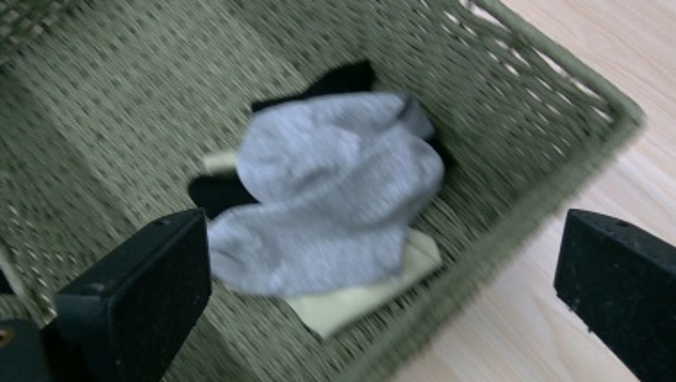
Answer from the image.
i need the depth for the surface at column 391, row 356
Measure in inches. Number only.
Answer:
5.3
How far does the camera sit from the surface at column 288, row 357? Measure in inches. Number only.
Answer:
9.7
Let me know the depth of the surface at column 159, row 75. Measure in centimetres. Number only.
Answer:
31.2
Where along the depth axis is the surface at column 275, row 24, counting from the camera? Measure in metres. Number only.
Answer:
0.308
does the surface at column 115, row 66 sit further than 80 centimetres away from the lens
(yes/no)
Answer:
no
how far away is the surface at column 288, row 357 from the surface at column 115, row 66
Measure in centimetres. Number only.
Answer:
26.5
